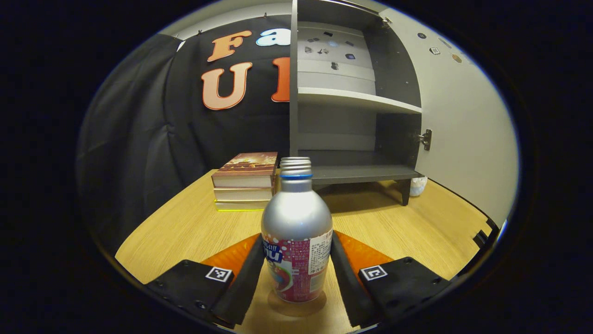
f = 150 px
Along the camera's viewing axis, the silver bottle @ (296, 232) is 3.6 inches out.
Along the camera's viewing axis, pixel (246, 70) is 23.2 inches out.
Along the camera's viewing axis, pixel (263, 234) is 4.2 inches out.
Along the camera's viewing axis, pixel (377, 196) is 17.5 inches out.
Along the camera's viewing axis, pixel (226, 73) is 23.2 inches out.
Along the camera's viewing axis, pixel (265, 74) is 23.7 inches out.
